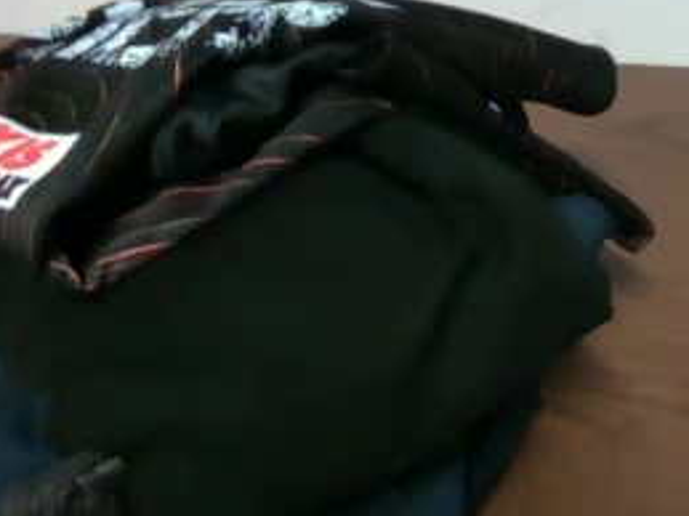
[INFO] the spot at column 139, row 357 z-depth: 231 mm
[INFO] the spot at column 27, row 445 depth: 271 mm
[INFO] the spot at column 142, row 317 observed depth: 234 mm
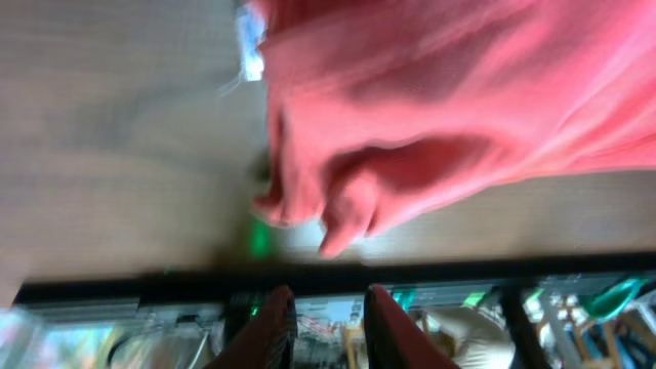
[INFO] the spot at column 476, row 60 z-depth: 108 mm
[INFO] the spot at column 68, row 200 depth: 207 mm
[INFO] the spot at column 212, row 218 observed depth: 233 mm
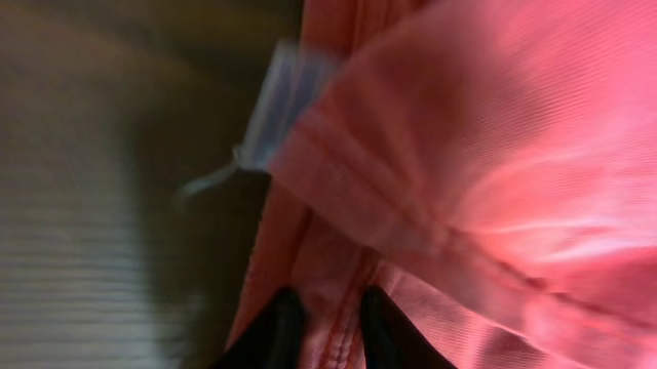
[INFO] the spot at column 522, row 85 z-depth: 98 mm
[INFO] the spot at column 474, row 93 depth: 99 mm
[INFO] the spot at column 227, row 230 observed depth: 98 mm
